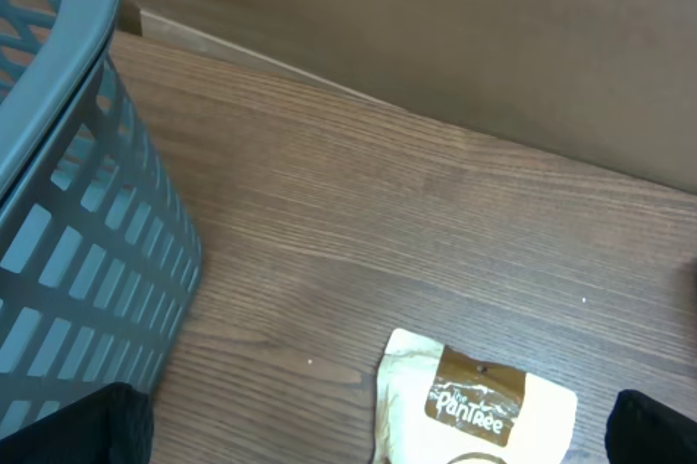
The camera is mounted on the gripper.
how far do my fingers have to go to hit the brown snack bag at (x=476, y=419), each way
I need it in inches. Reply in plain English.
3.0 in to the right, 8.0 in down and 7.5 in forward to reach the brown snack bag at (x=476, y=419).
How far must you still advance to be level with the basket at (x=52, y=241), in inches? Tell me briefly.
3.8 in along the approach axis.
L/R offset to the basket at (x=52, y=241) from the tips, in inches? Tell me briefly.
Approximately 5.0 in to the left.
